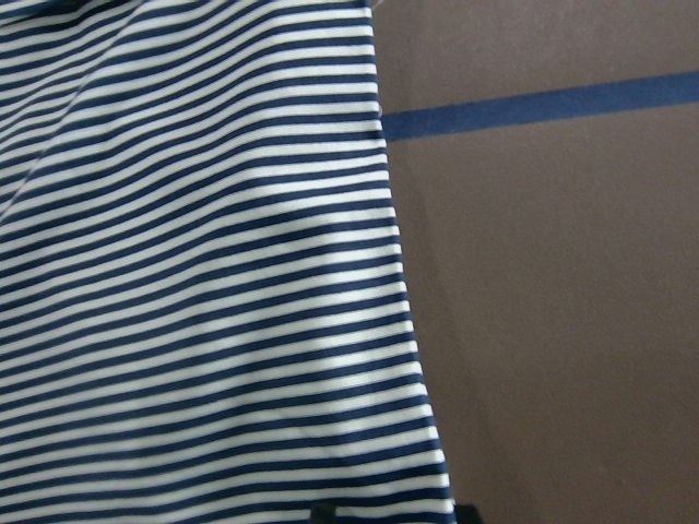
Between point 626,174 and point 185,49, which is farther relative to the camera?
point 185,49

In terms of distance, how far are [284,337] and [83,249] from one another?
84 millimetres

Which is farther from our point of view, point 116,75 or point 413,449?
point 116,75

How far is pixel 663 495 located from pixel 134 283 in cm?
17.9

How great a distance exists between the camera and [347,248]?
0.522 feet

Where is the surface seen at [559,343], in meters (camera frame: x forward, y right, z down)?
(0.156, 0.065, 0.026)

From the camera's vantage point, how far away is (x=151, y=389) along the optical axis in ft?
0.546

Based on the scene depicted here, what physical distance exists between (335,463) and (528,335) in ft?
0.232

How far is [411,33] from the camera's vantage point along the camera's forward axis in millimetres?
178

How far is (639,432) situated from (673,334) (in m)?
0.031

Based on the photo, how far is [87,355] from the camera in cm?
17.4

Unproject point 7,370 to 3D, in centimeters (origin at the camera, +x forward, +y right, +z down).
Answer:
(18.0, -12.3, 3.9)

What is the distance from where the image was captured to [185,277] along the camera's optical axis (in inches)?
6.74

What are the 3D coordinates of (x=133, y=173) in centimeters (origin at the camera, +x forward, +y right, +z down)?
(18.0, -7.7, -3.1)

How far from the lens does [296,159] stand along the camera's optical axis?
0.164 metres

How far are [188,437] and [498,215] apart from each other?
0.123 m

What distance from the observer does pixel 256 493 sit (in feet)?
0.516

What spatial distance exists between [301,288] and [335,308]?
0.50 inches

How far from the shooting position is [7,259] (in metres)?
0.184

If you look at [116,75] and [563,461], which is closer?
[563,461]

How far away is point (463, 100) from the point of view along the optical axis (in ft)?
0.563
